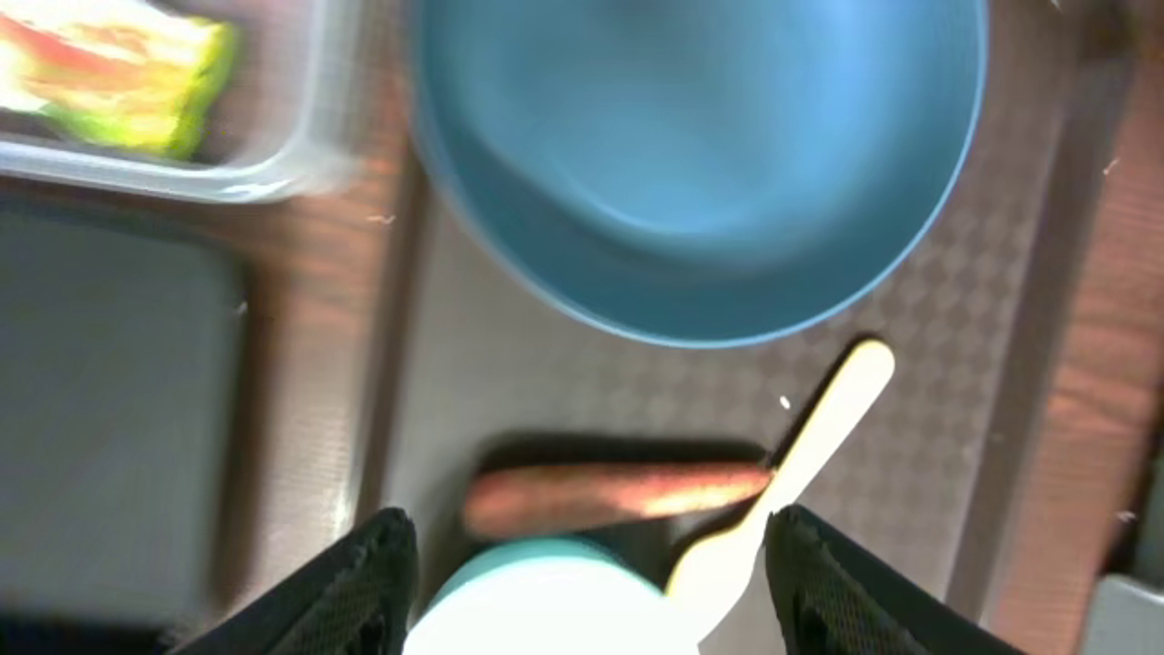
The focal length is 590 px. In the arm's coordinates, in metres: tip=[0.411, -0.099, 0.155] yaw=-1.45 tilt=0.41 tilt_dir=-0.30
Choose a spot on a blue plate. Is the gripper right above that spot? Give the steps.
Blue plate: pixel (693, 151)
Where the gripper would land: (518, 378)
Gap right in the picture: about 0.073 m
Gap up in the picture: about 0.095 m
Picture right, in the arm's axes = (cos(yaw), sin(yaw)) = (cos(-1.45), sin(-1.45)) = (0.121, -0.993)
Picture up, in the arm's axes = (-sin(yaw), cos(yaw)) = (0.993, 0.121)
Move = gap right * picture right + gap up * picture up = 0.073 * (0.121, -0.993) + 0.095 * (0.993, 0.121) = (0.103, -0.061) m
Goal = tip + move = (0.411, -0.099) + (0.103, -0.061) = (0.514, -0.160) m
Distance to move = sqrt(0.103^2 + (-0.061)^2) = 0.120 m
Lined up (within 0.02 m)? 0.120 >= 0.02, so no
